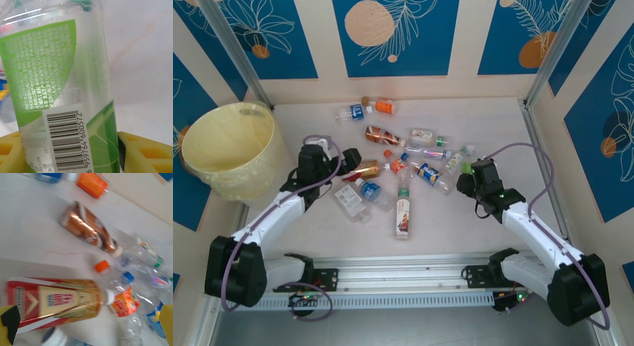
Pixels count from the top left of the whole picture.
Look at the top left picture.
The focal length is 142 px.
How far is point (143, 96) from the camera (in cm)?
18.2
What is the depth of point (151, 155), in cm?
6.5
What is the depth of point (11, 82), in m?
0.061
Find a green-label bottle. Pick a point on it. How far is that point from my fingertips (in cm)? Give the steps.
Where the fingertips would meet: at (77, 137), depth ≈ 9.4 cm
Green-label bottle: at (62, 90), depth ≈ 5.6 cm
Ahead = object depth - fingertip depth = 5.6 - 9.4 = -3.8 cm
Right of the fingertips ≈ -0.7 cm
Down from the fingertips ≈ -3.2 cm
Straight-line distance = sqrt(ahead^2 + right^2 + down^2) = sqrt((-3.8)^2 + (-0.7)^2 + (-3.2)^2) = 5.0 cm
